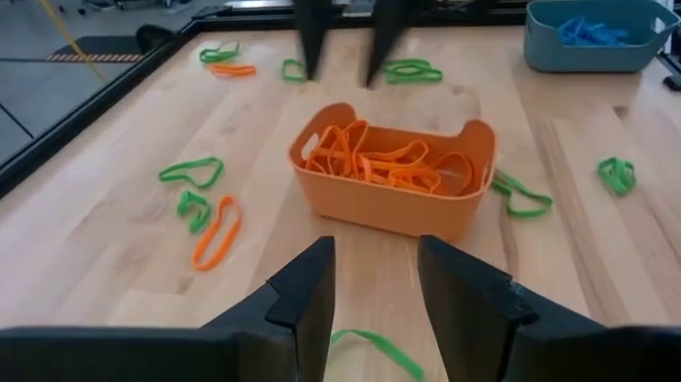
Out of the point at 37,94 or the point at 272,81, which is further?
the point at 37,94

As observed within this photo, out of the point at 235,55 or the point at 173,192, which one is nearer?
the point at 173,192

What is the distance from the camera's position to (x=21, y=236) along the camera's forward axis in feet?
1.079

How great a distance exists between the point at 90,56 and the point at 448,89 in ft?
11.595

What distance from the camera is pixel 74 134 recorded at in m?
0.449

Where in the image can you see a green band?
(372, 353)

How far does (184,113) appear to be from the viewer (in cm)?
46.8

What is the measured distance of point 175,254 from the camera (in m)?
0.297

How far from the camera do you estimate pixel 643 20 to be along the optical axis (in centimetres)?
45.6

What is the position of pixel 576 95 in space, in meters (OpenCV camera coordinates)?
(0.276, -0.112, 0.418)

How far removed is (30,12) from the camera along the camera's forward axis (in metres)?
4.074

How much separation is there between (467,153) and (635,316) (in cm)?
16.3

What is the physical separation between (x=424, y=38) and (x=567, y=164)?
13.13 inches

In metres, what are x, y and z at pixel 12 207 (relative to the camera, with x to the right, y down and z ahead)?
(-0.329, 0.017, 0.361)

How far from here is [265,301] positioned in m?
0.066

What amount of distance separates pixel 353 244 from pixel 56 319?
22.7 cm

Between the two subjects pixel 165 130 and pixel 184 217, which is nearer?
pixel 184 217

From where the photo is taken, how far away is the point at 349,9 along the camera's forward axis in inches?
25.08
